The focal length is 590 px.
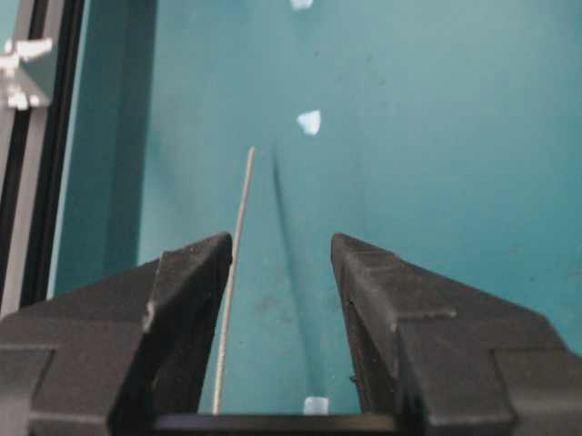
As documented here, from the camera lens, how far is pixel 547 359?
77 millimetres

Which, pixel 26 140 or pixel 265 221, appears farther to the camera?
pixel 265 221

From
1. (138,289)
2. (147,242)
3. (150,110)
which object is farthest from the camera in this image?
(150,110)

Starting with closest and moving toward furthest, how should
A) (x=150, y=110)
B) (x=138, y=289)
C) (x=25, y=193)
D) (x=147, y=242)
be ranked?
(x=138, y=289) → (x=25, y=193) → (x=147, y=242) → (x=150, y=110)

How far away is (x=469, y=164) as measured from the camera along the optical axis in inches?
9.94

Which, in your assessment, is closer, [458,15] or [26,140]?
[26,140]

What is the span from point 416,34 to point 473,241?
103 mm

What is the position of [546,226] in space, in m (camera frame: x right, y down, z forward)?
(0.106, 0.000, 0.242)

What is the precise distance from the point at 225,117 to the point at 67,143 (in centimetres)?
7.0

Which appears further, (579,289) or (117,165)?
(117,165)

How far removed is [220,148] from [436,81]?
0.102 meters

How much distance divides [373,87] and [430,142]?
3.7 cm

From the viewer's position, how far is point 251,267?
24.1 centimetres

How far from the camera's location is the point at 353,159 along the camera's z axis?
0.256 meters

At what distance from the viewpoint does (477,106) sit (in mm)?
262

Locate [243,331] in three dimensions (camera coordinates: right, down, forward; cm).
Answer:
(-1.7, 4.2, 23.3)

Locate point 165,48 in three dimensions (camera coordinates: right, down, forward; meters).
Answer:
(-0.058, -0.084, 0.278)

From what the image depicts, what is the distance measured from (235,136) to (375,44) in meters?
0.079

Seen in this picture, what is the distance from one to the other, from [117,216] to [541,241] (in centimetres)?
17.6

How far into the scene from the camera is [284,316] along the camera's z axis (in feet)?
0.770

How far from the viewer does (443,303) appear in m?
0.091

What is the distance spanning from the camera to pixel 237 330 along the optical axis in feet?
0.766

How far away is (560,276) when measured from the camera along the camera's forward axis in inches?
9.24
